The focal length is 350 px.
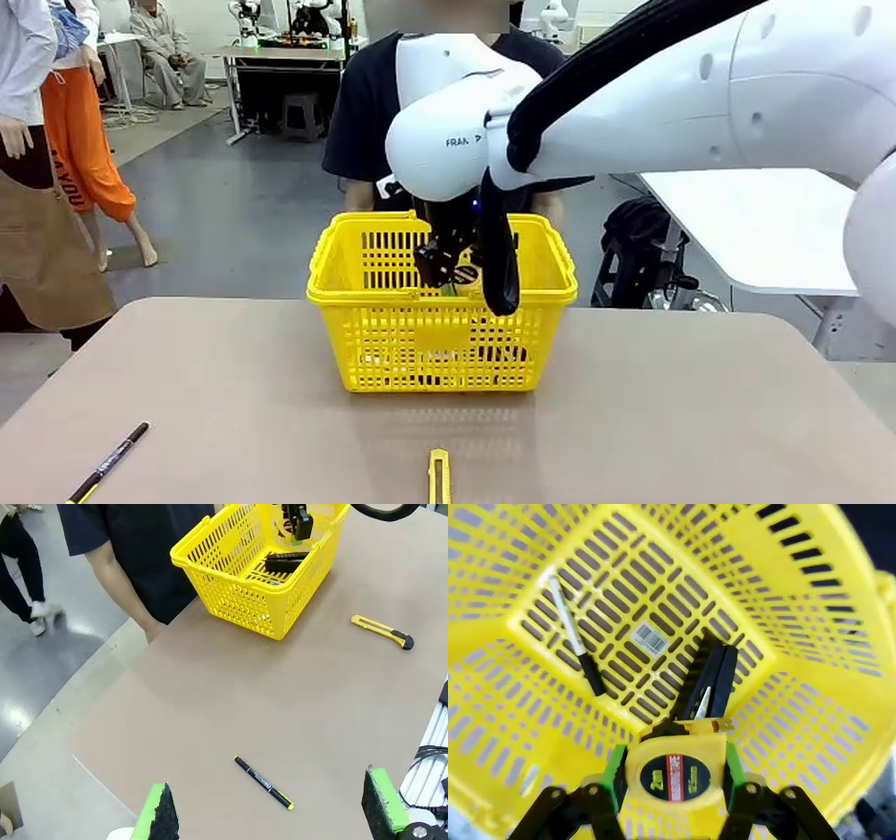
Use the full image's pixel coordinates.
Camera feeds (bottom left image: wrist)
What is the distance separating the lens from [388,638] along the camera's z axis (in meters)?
0.68

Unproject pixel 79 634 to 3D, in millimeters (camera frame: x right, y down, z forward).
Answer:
(-970, -250, 2172)

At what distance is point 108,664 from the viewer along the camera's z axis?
76.13 inches

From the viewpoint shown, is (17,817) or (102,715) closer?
(102,715)

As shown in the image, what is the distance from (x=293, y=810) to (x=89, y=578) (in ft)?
8.18

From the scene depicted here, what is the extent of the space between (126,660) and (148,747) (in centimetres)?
135.8

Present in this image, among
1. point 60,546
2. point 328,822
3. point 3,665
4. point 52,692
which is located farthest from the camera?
point 60,546

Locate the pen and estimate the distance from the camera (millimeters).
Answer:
(264, 781), 559 millimeters

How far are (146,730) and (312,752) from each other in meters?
0.32

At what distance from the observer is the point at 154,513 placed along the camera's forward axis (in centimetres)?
77.2

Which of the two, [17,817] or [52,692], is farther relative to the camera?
[52,692]

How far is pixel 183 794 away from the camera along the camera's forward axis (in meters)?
0.58

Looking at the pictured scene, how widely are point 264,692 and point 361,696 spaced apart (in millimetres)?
188

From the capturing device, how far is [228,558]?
0.78m

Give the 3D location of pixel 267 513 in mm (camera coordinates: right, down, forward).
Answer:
(105, -400, 805)

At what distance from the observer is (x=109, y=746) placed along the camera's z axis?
65.6 cm

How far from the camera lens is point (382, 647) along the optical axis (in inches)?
26.28

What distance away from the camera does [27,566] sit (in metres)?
1.94
